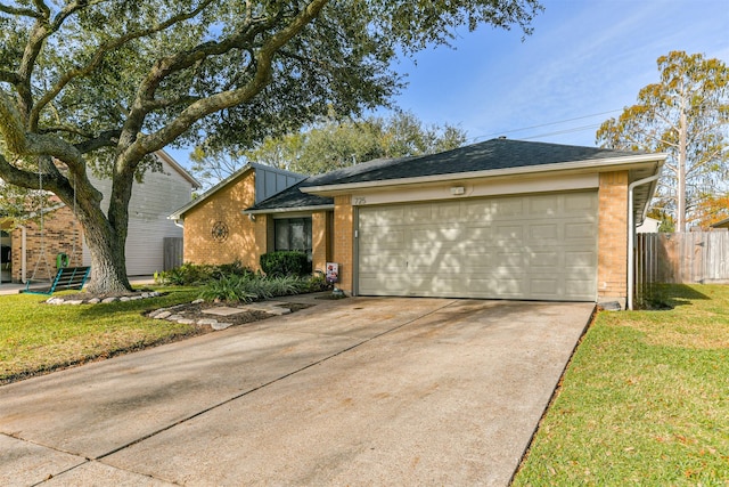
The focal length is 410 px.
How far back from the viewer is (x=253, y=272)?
45.9ft

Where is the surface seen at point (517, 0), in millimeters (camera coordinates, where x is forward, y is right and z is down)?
(8289, 3093, -4899)

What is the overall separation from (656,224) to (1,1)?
28.9m

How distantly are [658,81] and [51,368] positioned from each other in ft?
94.6

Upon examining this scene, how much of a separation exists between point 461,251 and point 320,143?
949 inches

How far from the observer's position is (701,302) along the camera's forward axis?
28.7 feet

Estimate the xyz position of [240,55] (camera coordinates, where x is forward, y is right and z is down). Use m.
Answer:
(11.58, -3.49, -5.30)

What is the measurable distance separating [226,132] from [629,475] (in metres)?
13.1

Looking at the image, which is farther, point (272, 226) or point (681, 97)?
point (681, 97)

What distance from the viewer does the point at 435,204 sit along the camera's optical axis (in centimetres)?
922

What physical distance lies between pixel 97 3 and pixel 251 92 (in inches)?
147

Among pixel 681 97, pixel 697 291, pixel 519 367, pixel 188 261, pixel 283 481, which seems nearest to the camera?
pixel 283 481

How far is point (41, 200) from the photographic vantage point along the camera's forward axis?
12.8 metres

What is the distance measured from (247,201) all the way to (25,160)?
623 cm

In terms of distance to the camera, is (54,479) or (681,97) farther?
(681,97)

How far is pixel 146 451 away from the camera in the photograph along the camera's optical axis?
260 centimetres

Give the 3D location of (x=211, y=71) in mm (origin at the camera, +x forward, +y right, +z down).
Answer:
(11922, -4449, -4995)

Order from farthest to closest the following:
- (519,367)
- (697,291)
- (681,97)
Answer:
(681,97)
(697,291)
(519,367)

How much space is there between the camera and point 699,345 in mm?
4883

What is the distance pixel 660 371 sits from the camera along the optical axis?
152 inches

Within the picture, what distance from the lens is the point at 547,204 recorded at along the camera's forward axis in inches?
316

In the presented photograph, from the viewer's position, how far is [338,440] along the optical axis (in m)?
2.67

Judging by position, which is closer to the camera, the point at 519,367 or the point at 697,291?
the point at 519,367
